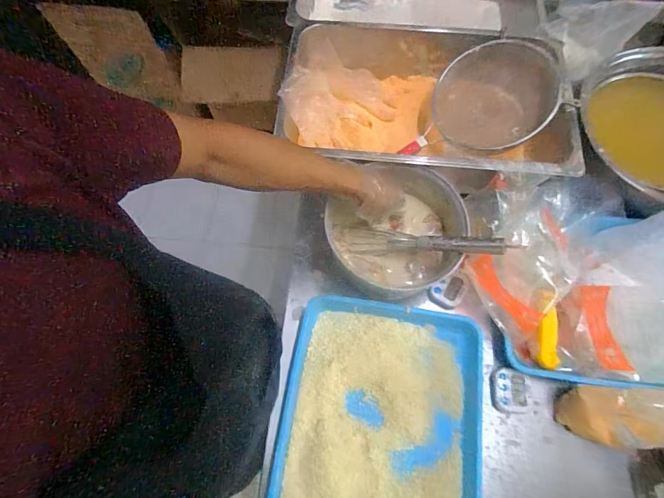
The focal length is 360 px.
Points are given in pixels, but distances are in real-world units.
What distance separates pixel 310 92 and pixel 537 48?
0.440 meters

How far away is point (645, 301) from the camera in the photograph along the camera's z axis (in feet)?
1.990

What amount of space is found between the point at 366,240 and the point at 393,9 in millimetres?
713

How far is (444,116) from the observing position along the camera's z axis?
0.782 m

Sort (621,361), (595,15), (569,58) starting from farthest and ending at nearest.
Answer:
(569,58) → (595,15) → (621,361)

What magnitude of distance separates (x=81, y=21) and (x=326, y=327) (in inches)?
45.82

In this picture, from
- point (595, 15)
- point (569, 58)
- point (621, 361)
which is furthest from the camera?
point (569, 58)

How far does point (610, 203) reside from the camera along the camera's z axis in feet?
2.121

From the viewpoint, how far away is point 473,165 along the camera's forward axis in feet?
1.987

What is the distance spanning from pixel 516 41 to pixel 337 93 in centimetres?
35.6

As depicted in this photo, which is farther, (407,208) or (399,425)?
(407,208)

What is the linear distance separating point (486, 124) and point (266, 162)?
21.17 inches

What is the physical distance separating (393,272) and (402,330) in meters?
0.105

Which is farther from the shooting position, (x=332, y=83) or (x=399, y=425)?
(x=332, y=83)

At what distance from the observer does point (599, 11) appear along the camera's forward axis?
2.129 feet

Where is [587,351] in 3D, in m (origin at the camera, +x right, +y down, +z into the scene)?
(0.416, 0.167, 0.589)

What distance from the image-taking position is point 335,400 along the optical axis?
604 millimetres

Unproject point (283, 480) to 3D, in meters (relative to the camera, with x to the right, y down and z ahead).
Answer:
(-0.075, 0.360, 0.561)

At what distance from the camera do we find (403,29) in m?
0.738

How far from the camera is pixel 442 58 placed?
0.764m

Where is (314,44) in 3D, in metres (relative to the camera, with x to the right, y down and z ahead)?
(-0.034, -0.407, 0.719)

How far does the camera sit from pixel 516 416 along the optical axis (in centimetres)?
60.2

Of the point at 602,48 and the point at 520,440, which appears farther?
the point at 602,48
